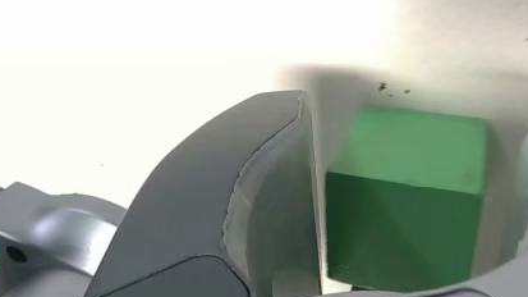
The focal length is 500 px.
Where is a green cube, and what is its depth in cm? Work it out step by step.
Location: (405, 176)
Edges: (326, 192), (481, 209)
Size in pixels = sqrt((481 - 326)**2 + (209 - 192)**2) = 156 px
Physical size ~ 3.7 cm
Distance = focal length * physical size / size in pixels = 500 * 3.7 / 156 = 11.9 cm
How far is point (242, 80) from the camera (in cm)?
17.3
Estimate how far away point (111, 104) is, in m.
0.20
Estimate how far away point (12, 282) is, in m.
0.24
